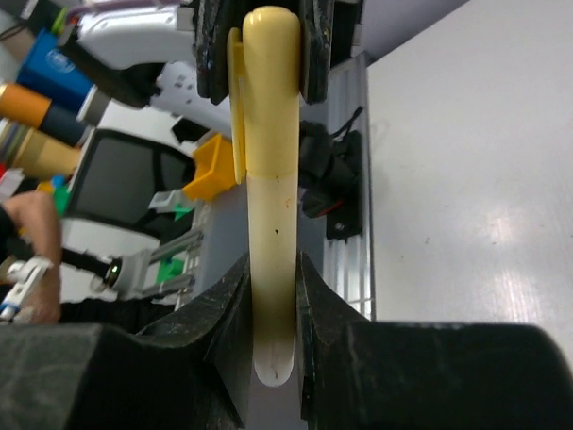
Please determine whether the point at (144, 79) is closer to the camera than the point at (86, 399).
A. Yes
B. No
B
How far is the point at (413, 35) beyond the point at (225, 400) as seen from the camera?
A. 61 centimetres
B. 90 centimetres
A
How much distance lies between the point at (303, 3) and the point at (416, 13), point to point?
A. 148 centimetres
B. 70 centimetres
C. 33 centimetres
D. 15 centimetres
B
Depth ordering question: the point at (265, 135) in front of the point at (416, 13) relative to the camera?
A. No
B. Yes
B
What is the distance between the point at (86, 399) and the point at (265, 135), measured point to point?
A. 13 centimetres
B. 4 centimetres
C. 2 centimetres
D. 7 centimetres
D
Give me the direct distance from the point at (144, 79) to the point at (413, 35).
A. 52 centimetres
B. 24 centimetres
A
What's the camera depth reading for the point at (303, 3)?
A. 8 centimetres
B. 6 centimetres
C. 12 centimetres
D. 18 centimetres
A
